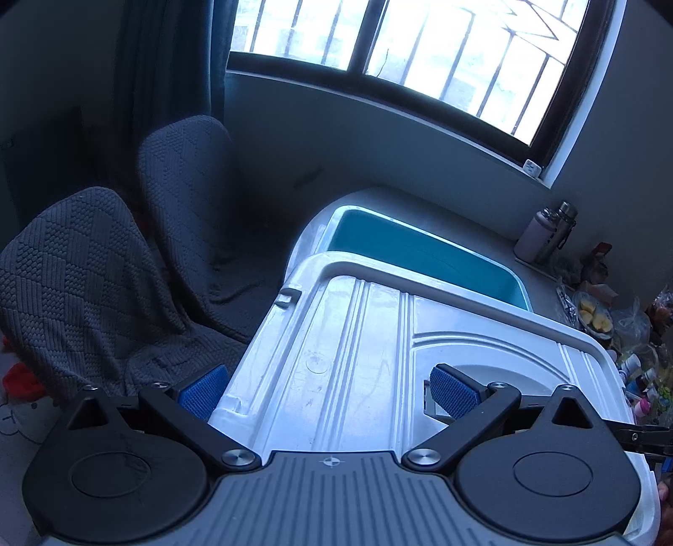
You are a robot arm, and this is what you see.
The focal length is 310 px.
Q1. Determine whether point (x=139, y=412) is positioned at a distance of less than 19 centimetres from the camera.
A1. yes

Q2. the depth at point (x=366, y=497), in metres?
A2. 0.052 metres

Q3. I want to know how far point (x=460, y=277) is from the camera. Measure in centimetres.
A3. 46.5 centimetres

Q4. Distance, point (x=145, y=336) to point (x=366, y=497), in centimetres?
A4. 78.6 centimetres

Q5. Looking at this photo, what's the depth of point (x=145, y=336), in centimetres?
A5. 68.0 centimetres

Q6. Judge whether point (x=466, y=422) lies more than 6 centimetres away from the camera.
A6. yes

